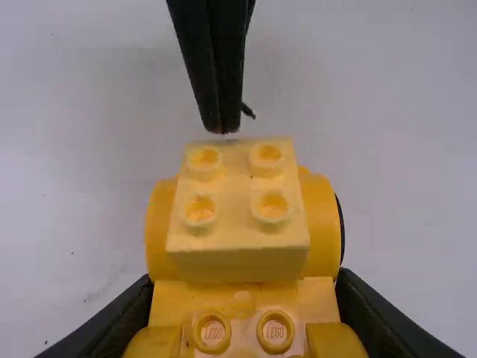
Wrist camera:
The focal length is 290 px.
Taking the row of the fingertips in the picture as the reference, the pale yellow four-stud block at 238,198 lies above it.
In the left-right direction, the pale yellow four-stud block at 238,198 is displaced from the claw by 0.2 centimeters to the left.
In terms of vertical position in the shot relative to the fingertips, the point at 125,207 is further up.
